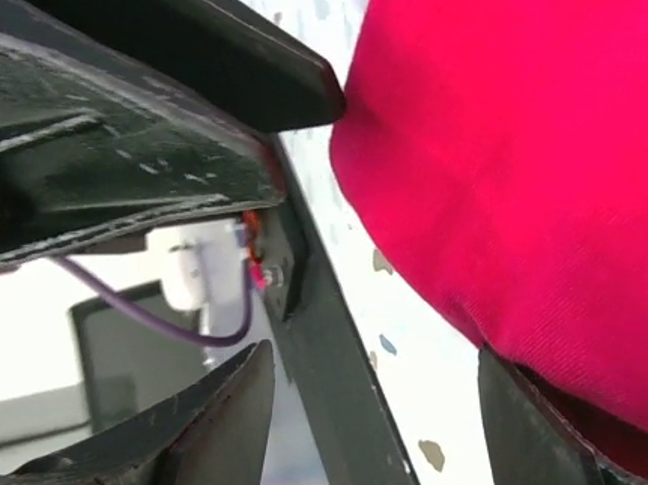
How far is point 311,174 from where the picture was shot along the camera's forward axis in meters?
0.294

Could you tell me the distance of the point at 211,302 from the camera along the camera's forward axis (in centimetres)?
66.5

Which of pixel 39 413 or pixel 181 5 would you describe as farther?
pixel 39 413

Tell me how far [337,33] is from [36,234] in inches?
5.69

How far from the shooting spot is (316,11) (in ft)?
0.844

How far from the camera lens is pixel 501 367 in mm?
123

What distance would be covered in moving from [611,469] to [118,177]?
10.7 cm

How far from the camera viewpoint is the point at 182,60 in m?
0.135

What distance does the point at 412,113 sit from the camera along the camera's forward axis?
130 millimetres

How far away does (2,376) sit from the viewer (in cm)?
181.0

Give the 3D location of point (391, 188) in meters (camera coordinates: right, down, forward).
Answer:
(0.016, -0.013, 0.142)

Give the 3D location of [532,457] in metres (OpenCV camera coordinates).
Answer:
(0.035, 0.036, 0.095)

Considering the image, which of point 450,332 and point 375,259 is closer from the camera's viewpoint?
point 450,332

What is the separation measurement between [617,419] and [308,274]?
22.8cm

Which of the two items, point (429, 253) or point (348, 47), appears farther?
point (348, 47)

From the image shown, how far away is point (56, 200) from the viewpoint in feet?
0.465

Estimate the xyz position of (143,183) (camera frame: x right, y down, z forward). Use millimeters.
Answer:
(-37, -12, 126)

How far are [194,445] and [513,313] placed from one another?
0.065m

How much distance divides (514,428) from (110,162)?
0.096 metres

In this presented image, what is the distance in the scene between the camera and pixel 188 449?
3.36 inches

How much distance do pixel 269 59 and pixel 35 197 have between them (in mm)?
64

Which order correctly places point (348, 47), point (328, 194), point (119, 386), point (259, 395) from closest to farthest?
point (259, 395) < point (348, 47) < point (328, 194) < point (119, 386)

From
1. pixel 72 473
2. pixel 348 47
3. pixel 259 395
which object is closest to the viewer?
pixel 72 473
